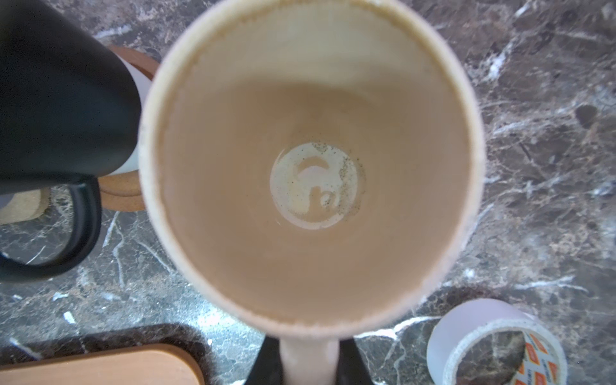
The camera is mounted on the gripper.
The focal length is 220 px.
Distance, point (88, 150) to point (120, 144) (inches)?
0.6 inches
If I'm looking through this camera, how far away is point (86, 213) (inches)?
4.7 inches
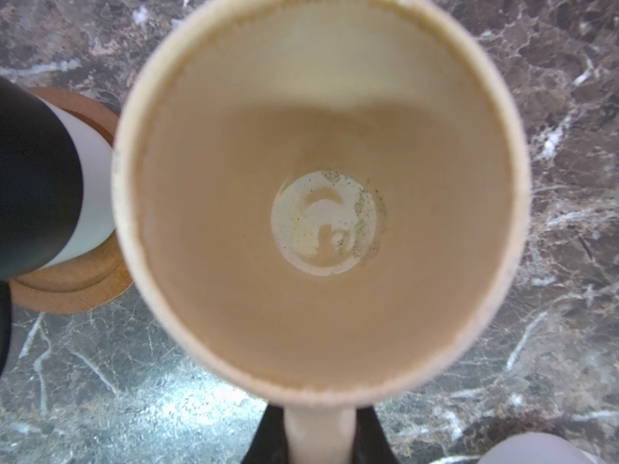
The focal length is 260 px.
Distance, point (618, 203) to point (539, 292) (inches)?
2.7 inches
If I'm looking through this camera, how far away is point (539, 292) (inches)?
6.2 inches
